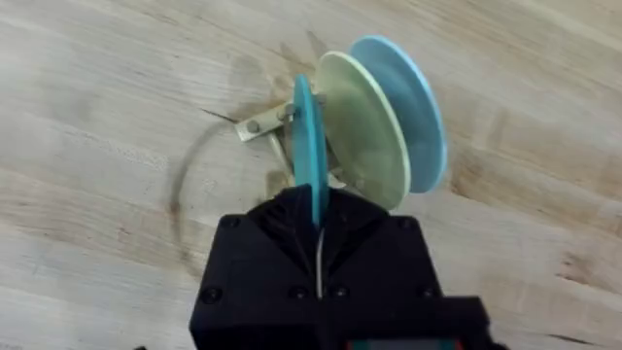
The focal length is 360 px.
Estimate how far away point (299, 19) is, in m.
0.298
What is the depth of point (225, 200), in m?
0.300
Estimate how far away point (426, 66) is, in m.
0.317
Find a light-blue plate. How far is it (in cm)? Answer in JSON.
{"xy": [381, 56], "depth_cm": 21.7}
